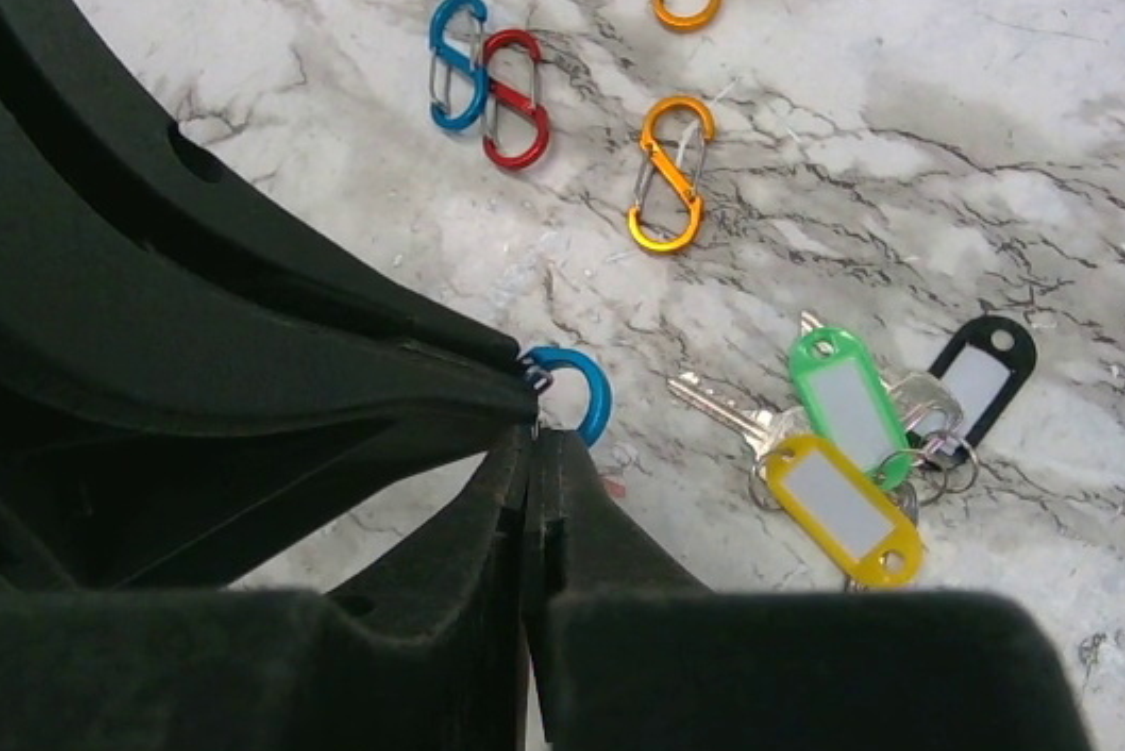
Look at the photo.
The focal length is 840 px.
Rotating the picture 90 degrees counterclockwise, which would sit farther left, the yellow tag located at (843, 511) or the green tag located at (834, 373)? the green tag
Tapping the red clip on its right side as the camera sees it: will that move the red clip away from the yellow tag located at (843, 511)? yes
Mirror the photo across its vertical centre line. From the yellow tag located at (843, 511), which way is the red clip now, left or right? right
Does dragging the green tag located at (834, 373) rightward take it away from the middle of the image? yes
